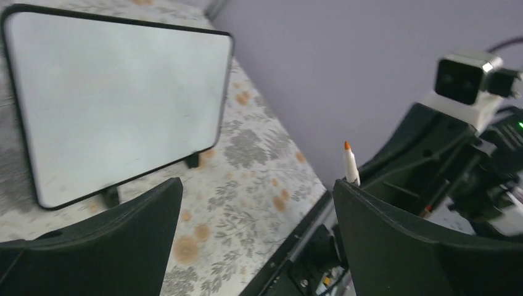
**Question:** Lateral offset direction of the whiteboard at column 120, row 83 relative to the TCP: left or right?
**Answer:** left

**Question:** How much space is there between your fingertips and the marker at column 349, row 160? [mm]
**Answer:** 88

**Question:** What forward distance along the gripper's pointing direction separates the fingertips from the whiteboard? [mm]
**Answer:** 172

